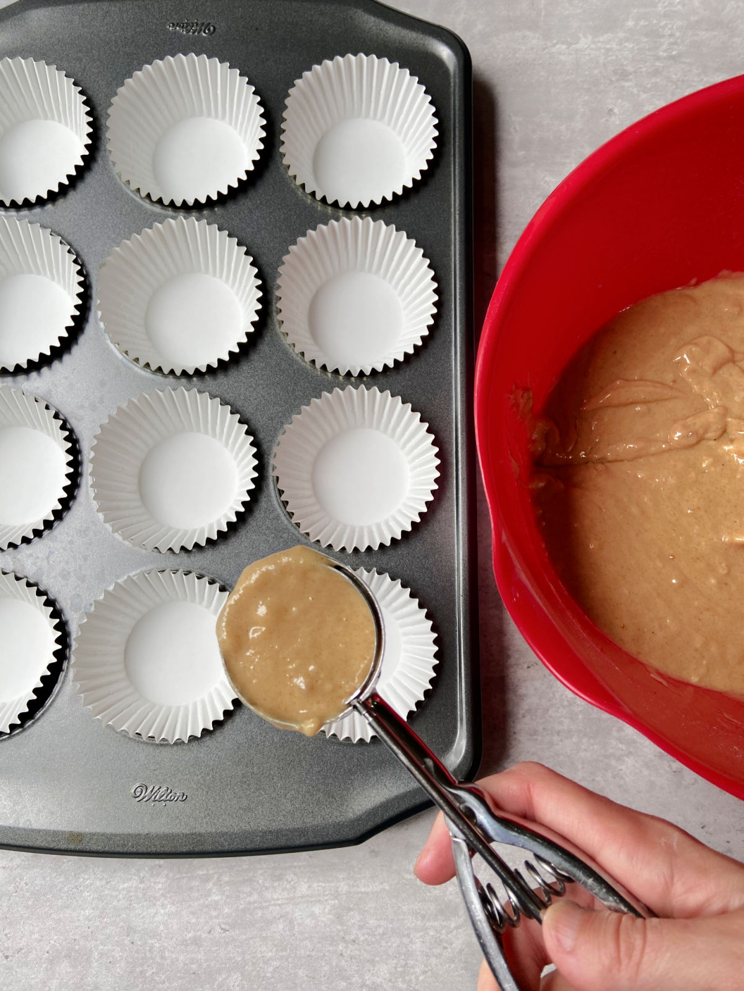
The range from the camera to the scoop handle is 12 inches.
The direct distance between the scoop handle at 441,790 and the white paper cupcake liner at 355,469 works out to 6 inches.
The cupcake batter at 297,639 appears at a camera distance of 12 inches.
